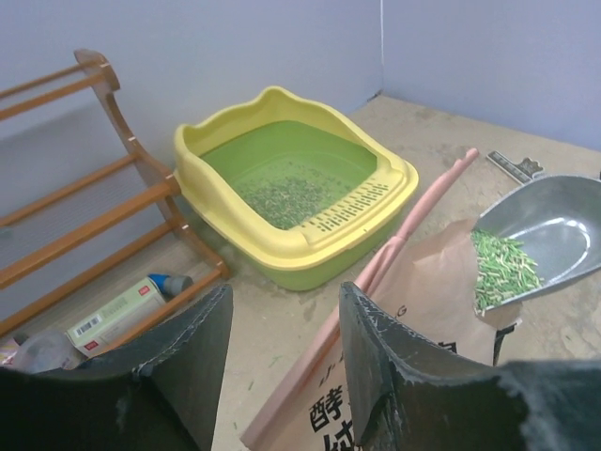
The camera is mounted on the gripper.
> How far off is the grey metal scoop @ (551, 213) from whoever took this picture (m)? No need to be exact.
0.27 m
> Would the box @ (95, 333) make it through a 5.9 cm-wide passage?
Yes
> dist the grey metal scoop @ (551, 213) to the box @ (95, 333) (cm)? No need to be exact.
50 cm
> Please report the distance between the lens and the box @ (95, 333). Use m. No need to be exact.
0.44 m
